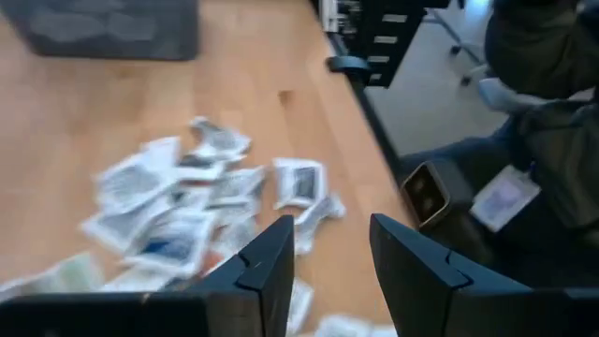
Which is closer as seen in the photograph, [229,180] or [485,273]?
[485,273]

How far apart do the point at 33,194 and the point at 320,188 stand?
0.221m

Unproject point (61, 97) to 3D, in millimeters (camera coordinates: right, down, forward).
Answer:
(-230, -70, 286)

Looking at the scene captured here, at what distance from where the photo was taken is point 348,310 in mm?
209

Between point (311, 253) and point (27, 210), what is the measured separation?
0.208m

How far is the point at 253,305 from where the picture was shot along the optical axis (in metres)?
0.053

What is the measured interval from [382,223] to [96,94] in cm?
31.7

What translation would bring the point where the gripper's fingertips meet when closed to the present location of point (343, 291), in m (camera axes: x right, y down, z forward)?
(0.020, 0.067, 0.107)

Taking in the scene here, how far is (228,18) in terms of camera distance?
423 mm

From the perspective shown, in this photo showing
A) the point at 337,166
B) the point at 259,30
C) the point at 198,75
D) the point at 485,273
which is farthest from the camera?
the point at 259,30

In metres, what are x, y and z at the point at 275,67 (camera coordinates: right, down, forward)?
(-0.032, -0.127, 0.371)

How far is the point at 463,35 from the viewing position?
237.8cm

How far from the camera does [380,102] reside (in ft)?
5.611

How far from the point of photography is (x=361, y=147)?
0.311 meters

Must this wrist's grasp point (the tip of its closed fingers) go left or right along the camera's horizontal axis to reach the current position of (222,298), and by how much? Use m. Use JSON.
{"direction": "left", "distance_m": 0.021}

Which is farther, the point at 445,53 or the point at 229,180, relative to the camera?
the point at 445,53

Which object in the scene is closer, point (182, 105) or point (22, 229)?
point (22, 229)

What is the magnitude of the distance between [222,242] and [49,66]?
0.895ft

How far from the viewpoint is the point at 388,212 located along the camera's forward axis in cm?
26.5

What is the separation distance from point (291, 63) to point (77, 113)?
23.6 cm

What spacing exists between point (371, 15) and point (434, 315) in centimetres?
58.9

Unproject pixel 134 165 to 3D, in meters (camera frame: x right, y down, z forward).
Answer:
(-0.137, -0.005, 0.247)

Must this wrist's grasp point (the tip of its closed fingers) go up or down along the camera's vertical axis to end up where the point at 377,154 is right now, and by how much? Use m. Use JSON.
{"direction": "up", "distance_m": 0.036}

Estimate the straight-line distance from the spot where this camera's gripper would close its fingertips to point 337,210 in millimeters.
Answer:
144

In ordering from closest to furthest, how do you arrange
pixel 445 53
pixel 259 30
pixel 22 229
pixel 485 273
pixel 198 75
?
pixel 485 273 → pixel 22 229 → pixel 198 75 → pixel 259 30 → pixel 445 53

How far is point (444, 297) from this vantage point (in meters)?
0.061

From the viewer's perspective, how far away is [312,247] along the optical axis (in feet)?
0.767
